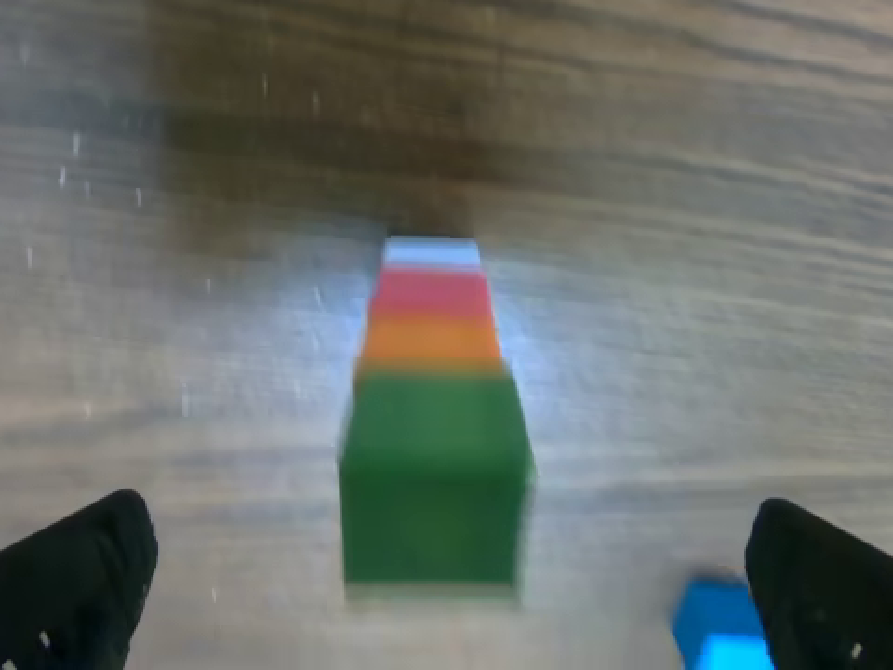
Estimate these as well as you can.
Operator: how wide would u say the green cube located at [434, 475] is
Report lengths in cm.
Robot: About 2.5 centimetres.
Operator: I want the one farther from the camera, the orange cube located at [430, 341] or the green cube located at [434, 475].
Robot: The orange cube.
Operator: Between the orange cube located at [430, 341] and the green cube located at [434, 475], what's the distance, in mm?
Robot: The distance is about 33 millimetres.
